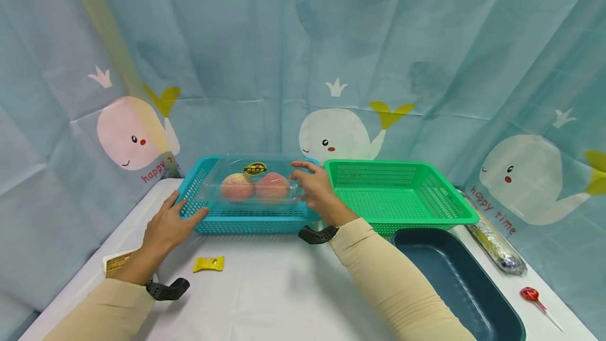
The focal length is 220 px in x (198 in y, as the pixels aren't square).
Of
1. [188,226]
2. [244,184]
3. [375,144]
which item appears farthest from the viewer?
[375,144]

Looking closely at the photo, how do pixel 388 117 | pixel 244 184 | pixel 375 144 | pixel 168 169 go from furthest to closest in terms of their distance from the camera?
1. pixel 168 169
2. pixel 375 144
3. pixel 388 117
4. pixel 244 184

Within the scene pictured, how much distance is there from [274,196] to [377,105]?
1.216 ft

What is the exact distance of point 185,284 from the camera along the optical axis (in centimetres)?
38.2

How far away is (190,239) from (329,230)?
360mm

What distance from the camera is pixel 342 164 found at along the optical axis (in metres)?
0.679

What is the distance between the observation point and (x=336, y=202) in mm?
396

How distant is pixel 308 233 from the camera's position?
0.363 m

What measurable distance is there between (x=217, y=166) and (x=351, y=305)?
1.443 feet

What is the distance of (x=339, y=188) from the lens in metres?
0.713

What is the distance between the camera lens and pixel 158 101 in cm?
55.2

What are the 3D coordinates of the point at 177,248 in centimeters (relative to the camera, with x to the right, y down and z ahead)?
(-30.1, 19.9, 50.3)

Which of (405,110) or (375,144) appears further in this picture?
(375,144)

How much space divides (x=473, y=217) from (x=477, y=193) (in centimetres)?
24.9

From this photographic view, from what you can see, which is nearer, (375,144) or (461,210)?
(461,210)

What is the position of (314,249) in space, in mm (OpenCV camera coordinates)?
(12, 207, 523)

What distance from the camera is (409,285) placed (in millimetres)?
300

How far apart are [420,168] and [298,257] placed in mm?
483

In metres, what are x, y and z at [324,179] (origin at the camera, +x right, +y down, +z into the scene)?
(0.031, 0.020, 0.440)

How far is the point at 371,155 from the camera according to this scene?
685mm

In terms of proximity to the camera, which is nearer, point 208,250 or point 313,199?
point 313,199

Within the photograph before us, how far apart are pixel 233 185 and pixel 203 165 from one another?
0.715ft

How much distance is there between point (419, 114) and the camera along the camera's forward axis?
1.954ft
